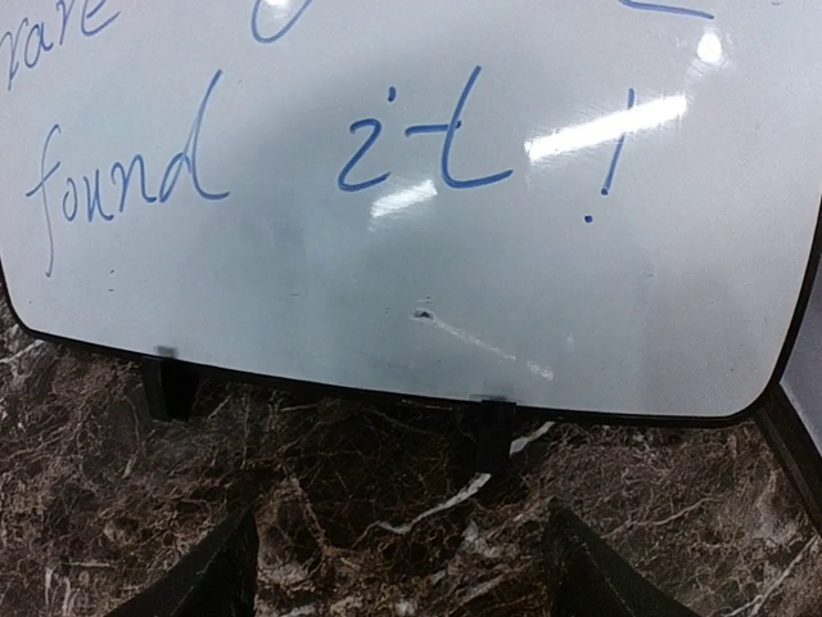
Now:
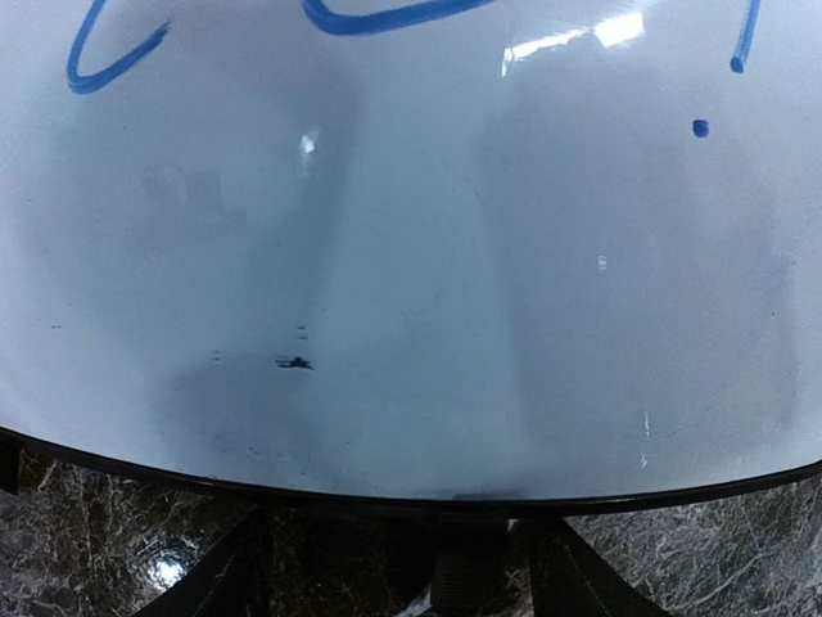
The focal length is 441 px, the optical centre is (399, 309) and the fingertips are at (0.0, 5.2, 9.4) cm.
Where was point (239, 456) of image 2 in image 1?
[383, 369]
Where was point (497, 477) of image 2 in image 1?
[509, 389]
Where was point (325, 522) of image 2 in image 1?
[413, 434]
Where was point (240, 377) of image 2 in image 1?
[392, 326]
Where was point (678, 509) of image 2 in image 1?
[636, 449]
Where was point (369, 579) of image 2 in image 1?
[436, 472]
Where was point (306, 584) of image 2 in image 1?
[396, 474]
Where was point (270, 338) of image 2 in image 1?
[412, 301]
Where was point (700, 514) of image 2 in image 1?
[654, 458]
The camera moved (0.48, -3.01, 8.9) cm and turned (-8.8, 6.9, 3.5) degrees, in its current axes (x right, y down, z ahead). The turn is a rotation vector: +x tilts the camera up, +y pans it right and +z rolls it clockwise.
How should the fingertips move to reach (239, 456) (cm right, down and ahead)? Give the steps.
Same point in image 1: (383, 369)
Lens distortion: too large to triangulate
Estimated depth ≈ 7.8 cm
Right of the camera ≈ -3.1 cm
Down from the camera ≈ 2.8 cm
From the fingertips = (right, down, depth) - fingertips = (-3.1, 2.8, 7.8) - (0.0, 5.2, 9.4) = (-3.1, -2.4, -1.6) cm
Would the fingertips close on that exact spot? no
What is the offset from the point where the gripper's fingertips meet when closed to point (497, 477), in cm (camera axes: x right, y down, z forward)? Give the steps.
Same point in image 1: (509, 389)
Lens distortion: small
Without the rotation = (509, 389) rotated by (8.8, -6.9, -3.5) degrees = (455, 314)
Parallax in y = 314 - 477 = -163 px
Pixels from centre = 314 - 309 = 5 px
Depth = (focal length × move down - pixels from centre × move ahead) / parallax = (441 × (-3.01) - 5 × 8.9) / (-163) = (-1327.41 - 44.5) / (-163) = -1371.91 / (-163) = 8.4 cm
Right of the camera ≈ 2.0 cm
Down from the camera ≈ 3.4 cm
From the fingertips = (right, down, depth) - fingertips = (2.0, 3.4, 8.4) - (0.0, 5.2, 9.4) = (2.0, -1.8, -1.0) cm
Would the fingertips close on that exact spot? no
